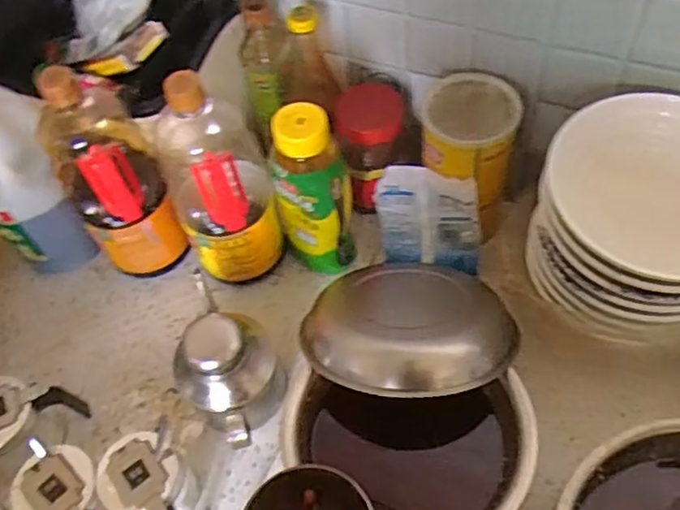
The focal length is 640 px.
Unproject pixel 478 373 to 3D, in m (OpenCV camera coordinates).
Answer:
(0.136, 0.116, 0.633)

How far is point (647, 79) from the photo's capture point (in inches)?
24.72

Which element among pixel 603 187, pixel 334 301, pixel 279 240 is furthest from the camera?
pixel 279 240

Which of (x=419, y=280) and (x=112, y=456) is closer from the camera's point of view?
(x=112, y=456)

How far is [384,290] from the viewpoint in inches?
31.23

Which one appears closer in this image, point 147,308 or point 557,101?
point 557,101

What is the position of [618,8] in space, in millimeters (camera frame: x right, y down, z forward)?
(254, -225, 587)

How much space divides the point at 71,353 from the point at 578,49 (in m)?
0.652

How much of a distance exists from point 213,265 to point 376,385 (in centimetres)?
24.1

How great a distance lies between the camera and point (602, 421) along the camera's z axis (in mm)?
679

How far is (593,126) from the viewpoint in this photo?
581 millimetres

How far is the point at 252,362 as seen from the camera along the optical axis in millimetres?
650

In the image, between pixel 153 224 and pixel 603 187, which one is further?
pixel 153 224

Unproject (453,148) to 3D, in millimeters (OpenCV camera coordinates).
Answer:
(117, -111, 668)

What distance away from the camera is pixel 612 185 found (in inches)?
23.71

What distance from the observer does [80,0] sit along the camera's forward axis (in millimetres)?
821

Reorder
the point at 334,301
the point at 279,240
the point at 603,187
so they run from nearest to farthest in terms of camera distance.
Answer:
the point at 603,187
the point at 334,301
the point at 279,240

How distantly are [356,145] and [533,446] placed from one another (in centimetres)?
37.7

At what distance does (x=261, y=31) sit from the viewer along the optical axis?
730mm

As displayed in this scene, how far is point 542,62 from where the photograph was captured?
26.32 inches

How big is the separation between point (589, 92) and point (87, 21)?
0.609 meters

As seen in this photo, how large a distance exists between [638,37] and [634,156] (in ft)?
0.367

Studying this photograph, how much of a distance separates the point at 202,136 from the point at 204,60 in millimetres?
107
